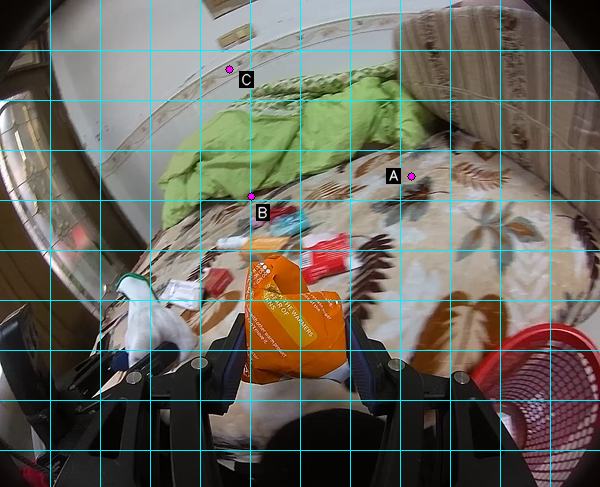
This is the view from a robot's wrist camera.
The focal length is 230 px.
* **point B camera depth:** 74.6 cm.
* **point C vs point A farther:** Point C.
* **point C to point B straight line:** 67.2 cm.
